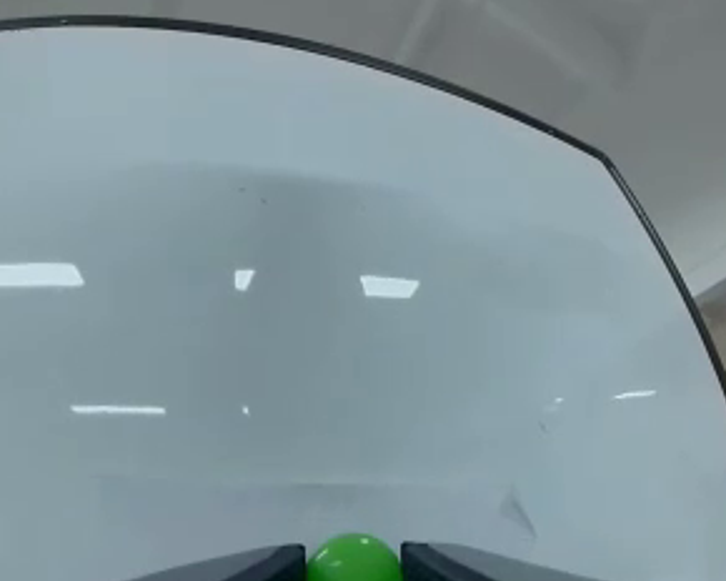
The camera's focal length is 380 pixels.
**Question:** What's the depth to the point at <38, 201> in cm? Return JSON.
**Answer:** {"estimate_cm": 12.7}

**Question:** Work out how far the point at <401, 241> is from the camera's viewpoint. Report lengths in cm. Return JSON.
**Answer:** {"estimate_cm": 17.8}

**Question:** What's the camera's distance to the point at <564, 211> in cm? Return JSON.
**Answer:** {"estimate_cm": 26.0}

**Question:** what is distance of the point at <106, 116> to the camera
Report lengths in cm. Return JSON.
**Answer:** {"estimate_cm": 16.3}

